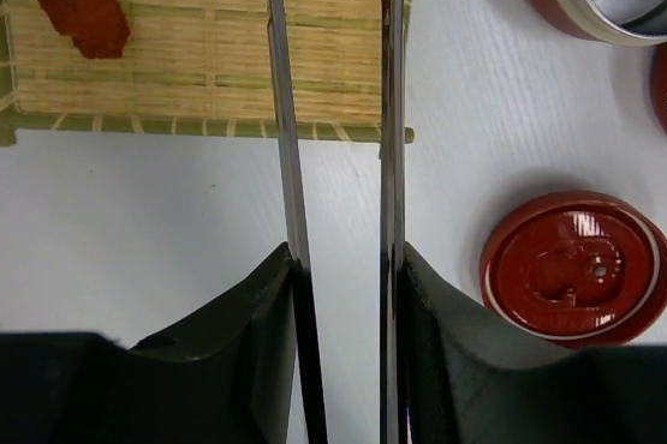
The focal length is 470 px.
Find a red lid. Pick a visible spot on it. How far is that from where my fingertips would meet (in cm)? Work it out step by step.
Where the fingertips would meet: at (345, 254), depth ≈ 14.9 cm
Red lid: at (578, 270), depth ≈ 30.9 cm
Ahead = object depth - fingertip depth = 30.9 - 14.9 = 16.0 cm
Right of the fingertips ≈ 15.5 cm
Down from the fingertips ≈ 3.2 cm
Total distance = √(ahead² + right² + down²) = √(16.0² + 15.5² + 3.2²) = 22.5 cm
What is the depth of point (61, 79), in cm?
23.9
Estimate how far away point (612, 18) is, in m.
0.271
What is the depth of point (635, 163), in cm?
30.9
